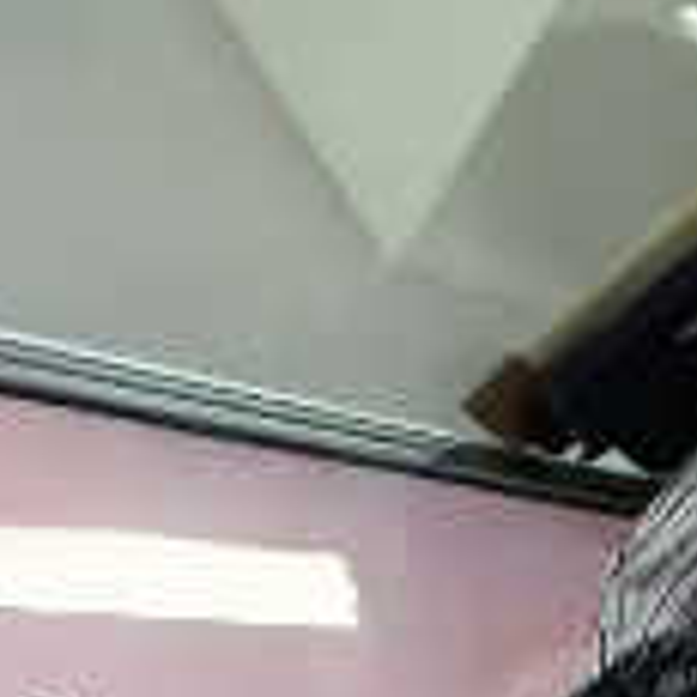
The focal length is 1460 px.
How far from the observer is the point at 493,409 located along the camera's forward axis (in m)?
1.15

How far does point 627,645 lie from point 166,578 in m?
0.36

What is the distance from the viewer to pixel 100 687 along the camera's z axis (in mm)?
736

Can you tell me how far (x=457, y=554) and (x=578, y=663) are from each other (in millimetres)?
115

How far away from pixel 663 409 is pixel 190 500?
0.38 meters

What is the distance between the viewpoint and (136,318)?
1099mm

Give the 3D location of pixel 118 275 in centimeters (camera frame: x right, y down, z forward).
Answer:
(-17.9, -5.6, 114.4)

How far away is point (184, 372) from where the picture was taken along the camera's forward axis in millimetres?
1050

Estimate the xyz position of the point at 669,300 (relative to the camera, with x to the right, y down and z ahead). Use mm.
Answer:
(232, -35, 1071)

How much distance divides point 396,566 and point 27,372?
0.28m

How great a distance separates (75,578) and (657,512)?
455 millimetres

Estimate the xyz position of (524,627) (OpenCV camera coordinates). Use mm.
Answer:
(122, 192, 998)

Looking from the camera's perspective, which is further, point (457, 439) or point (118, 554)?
point (457, 439)

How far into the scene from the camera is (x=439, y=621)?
94.9cm

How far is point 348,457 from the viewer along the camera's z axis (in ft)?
3.52

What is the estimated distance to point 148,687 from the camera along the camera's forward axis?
2.476 ft

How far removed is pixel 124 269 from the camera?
116.0 centimetres

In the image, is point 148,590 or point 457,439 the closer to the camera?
point 148,590

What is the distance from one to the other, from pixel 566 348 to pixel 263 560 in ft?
1.07

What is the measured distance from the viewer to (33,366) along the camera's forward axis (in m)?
0.95
